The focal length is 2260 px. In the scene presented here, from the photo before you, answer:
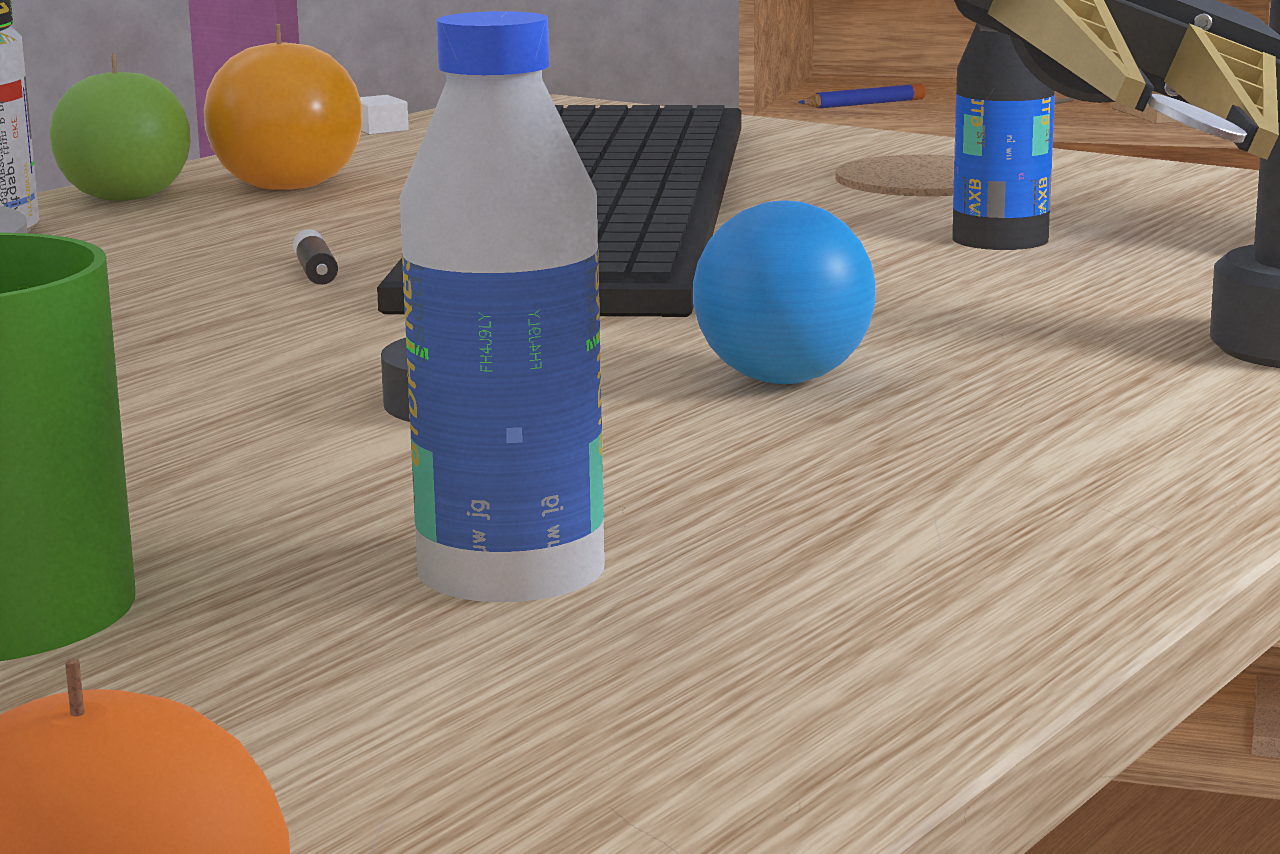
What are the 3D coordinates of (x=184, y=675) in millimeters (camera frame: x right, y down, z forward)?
(-118, 64, 585)

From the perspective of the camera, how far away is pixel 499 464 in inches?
24.32

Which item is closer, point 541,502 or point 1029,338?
point 541,502

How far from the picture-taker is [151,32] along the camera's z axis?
3489mm

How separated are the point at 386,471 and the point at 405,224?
14.6 cm

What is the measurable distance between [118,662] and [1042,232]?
0.568 metres

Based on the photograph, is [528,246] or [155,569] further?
[155,569]

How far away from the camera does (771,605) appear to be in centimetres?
62.5

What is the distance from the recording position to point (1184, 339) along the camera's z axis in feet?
2.890

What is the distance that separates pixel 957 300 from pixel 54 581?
18.11 inches

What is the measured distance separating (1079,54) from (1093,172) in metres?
0.701

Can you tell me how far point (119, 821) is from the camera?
0.385 meters

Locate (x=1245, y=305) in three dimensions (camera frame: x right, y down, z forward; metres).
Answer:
(0.225, -0.045, 0.840)

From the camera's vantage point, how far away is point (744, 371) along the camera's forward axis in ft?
2.684

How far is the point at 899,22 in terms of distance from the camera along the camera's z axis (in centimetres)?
237.6

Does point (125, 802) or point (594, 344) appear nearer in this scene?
point (125, 802)

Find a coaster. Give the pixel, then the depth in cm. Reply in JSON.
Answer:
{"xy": [900, 175], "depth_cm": 117.9}

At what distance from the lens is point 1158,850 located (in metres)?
2.130
